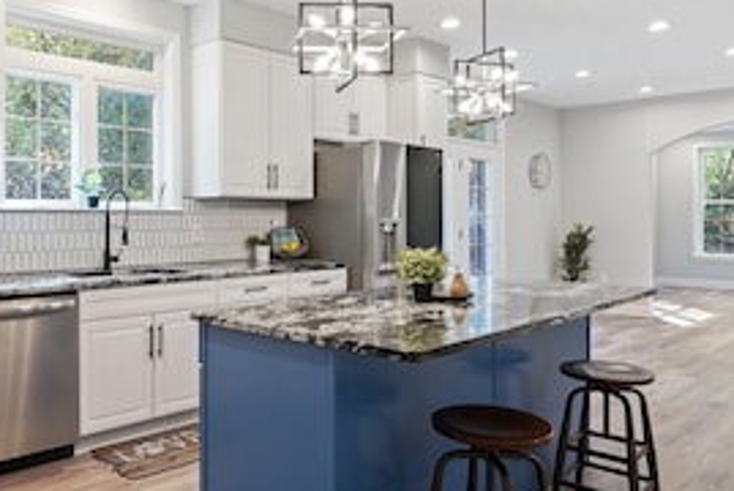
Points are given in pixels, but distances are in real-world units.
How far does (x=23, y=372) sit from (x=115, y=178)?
1588mm

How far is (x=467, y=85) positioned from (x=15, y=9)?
8.40 ft

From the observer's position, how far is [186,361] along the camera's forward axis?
3.88m

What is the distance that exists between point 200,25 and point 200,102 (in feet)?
1.74

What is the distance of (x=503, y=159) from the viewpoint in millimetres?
8602

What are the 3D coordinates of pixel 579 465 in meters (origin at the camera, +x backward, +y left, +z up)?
(-3.37, -0.88, -0.97)

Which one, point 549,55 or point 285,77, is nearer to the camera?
point 285,77

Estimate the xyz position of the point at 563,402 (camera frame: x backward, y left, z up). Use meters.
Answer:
(-3.49, -0.85, -0.72)

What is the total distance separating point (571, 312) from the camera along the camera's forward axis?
2.77 metres

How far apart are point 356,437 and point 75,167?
9.13ft

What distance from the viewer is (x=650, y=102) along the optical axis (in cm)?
978

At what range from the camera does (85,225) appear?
3970mm

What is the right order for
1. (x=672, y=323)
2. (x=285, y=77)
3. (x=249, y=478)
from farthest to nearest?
(x=672, y=323), (x=285, y=77), (x=249, y=478)

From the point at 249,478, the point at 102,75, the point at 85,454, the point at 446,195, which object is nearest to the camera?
the point at 249,478

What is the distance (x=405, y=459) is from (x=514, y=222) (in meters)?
7.32

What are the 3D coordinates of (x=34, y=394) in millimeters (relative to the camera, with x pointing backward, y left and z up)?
(-3078, 1626, -721)

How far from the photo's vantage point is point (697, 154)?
12.0 meters

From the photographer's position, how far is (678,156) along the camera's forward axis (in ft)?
39.5

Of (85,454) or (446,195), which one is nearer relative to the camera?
(85,454)

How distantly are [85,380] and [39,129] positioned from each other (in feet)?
5.18

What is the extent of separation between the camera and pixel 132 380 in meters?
3.57

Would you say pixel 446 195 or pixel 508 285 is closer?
pixel 508 285

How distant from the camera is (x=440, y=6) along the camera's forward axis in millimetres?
5126
